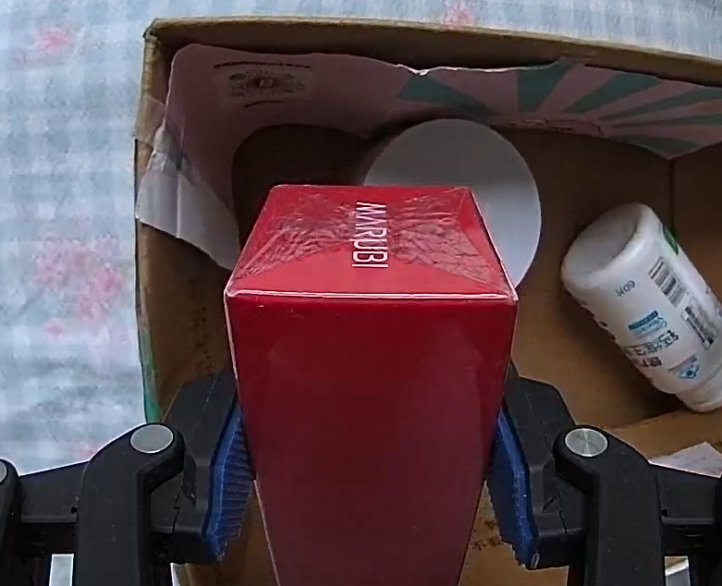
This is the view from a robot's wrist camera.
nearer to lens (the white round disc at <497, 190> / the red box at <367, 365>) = The red box.
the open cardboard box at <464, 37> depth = 12.2 cm.
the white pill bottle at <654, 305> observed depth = 20.2 cm.
